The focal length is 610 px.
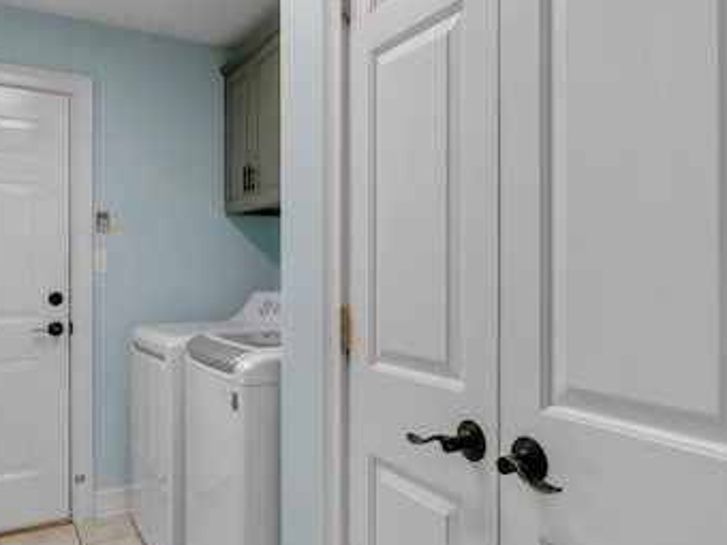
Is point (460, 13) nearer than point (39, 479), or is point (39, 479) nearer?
point (460, 13)

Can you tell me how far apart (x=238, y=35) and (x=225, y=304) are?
139cm

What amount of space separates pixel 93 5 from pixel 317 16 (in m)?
1.78

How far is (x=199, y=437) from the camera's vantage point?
6.32 ft

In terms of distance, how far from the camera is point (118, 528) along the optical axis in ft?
9.20

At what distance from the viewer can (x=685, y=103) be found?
29.4 inches

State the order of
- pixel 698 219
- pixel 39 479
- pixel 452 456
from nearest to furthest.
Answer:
pixel 698 219, pixel 452 456, pixel 39 479

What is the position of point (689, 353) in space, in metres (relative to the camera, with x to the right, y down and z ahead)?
(0.39, 0.10, 0.74)

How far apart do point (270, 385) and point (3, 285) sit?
1.74 m

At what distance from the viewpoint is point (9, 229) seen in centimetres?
274

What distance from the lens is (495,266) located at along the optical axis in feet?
3.30

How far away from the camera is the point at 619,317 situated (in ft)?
2.70

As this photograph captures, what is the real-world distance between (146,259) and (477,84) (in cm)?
239

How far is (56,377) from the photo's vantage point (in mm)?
2833

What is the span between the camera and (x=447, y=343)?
1117 millimetres

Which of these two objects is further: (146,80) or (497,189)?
(146,80)

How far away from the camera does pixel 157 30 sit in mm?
3033

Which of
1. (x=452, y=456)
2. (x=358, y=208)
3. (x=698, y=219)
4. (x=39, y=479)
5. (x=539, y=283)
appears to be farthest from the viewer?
(x=39, y=479)

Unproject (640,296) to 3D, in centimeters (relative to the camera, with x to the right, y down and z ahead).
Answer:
(36, 3, 80)

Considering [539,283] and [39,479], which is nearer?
[539,283]

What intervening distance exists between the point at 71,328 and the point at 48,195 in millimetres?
629

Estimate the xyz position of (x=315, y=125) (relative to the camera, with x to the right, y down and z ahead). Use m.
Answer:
(-0.12, -0.36, 1.49)

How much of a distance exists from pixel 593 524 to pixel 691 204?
45 cm
